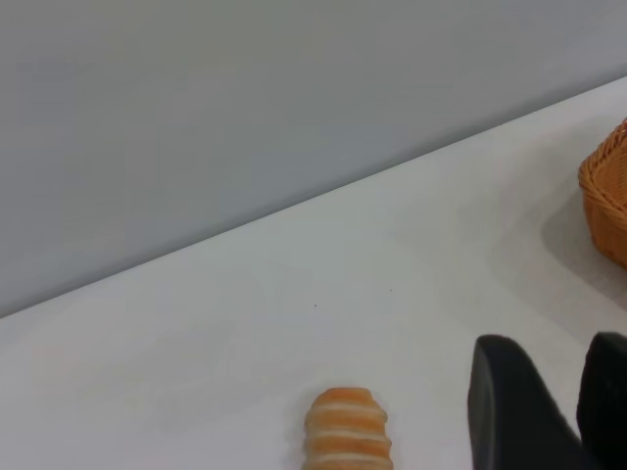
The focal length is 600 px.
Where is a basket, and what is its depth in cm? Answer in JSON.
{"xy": [603, 168], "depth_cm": 54.2}
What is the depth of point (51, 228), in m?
0.54
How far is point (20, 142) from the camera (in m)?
0.47
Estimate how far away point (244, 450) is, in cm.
46.6
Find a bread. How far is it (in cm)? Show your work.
Location: (345, 421)
Edges: (306, 428), (384, 428)
Span in pixels = 384 - 306 = 78 px
Actual span ≈ 5.8 cm
Depth = focal length * actual span / span in pixels = 600 * 5.8 / 78 = 44.6 cm
